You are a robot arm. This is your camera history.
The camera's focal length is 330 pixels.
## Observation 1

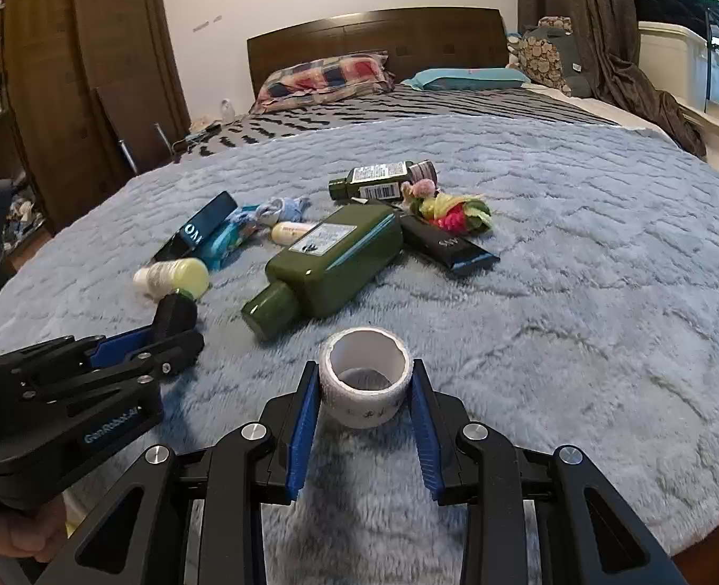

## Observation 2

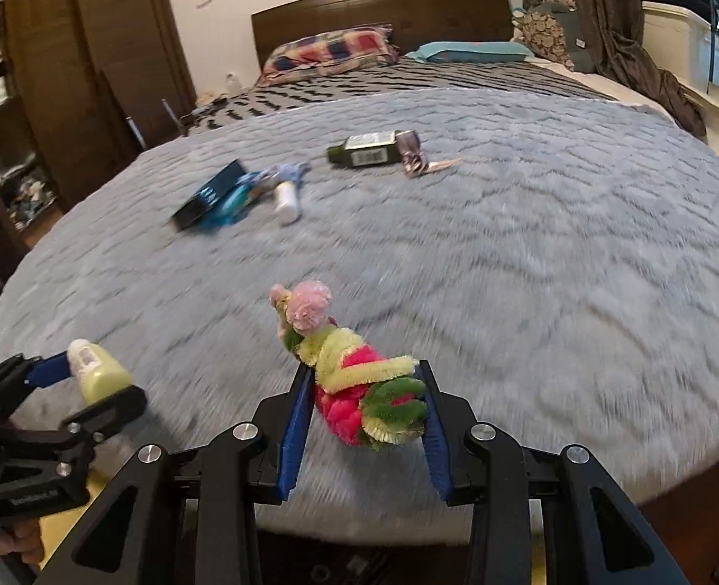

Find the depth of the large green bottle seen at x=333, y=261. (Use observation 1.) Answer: 6.6 inches
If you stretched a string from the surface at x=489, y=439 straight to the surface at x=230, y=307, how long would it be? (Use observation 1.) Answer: 7.1 inches
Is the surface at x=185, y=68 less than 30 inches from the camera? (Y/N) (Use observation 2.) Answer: N
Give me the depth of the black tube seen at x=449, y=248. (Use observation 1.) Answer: 7.4 inches
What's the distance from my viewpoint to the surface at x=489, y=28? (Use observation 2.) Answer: 49.7 inches
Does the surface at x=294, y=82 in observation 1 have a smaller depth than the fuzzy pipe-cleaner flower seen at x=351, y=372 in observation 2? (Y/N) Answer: N
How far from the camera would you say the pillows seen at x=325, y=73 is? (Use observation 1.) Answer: 49.6 inches
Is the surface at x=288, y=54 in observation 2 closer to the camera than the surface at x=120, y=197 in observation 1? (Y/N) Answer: N
